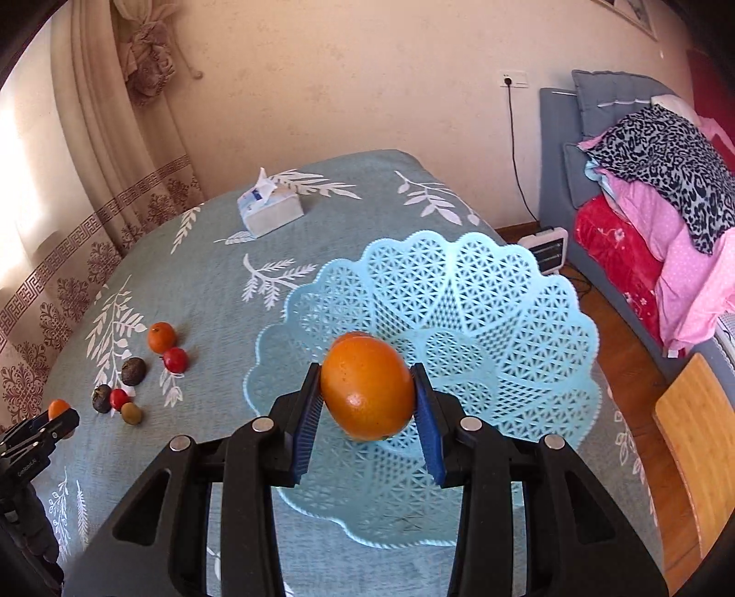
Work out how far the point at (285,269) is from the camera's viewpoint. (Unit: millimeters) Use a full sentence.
The depth of the point at (285,269) is 342 mm.
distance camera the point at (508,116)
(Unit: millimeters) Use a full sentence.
The point at (508,116) has a depth from the camera of 1021 mm.
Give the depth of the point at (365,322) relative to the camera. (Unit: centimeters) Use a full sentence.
The point at (365,322) lies at roughly 23.4 cm from the camera.
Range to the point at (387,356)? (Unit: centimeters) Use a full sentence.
The range from the camera to the point at (387,356) is 10.9 cm.
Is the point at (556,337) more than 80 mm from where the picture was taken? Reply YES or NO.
YES
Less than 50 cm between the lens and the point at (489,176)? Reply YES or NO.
NO
